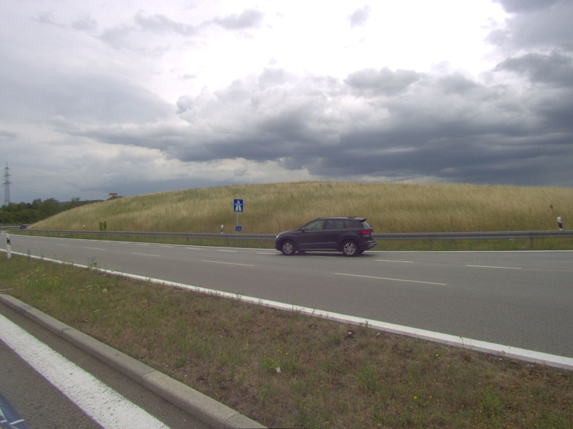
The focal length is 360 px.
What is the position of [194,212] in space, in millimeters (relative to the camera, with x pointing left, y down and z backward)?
(9525, -221, -36504)

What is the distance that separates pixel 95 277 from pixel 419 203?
24.5 m

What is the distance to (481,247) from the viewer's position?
16.5 m

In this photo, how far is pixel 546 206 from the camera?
22.3 metres

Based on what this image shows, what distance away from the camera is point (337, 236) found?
1427cm

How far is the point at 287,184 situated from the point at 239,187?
787 centimetres

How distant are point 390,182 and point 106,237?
107 feet

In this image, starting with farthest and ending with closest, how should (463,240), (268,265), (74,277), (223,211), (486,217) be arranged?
(223,211) > (486,217) > (463,240) > (268,265) > (74,277)

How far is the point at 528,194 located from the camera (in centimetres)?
2997

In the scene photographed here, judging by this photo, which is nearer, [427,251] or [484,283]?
[484,283]

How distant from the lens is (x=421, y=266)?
1086 centimetres

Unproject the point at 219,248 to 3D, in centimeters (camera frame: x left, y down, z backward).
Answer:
(394, 195, -2070)

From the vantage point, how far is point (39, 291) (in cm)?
735

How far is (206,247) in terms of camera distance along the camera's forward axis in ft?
72.6

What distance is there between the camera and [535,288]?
7.18 m

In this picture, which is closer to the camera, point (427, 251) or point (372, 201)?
point (427, 251)

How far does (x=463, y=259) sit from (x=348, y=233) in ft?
13.3

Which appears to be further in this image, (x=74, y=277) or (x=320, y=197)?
(x=320, y=197)

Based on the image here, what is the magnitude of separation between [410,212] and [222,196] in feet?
99.1

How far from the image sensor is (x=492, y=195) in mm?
29598

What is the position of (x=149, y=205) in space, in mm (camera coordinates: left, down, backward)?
(20476, -1357, -52613)

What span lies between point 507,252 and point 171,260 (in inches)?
514

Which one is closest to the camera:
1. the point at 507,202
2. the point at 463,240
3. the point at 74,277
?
the point at 74,277
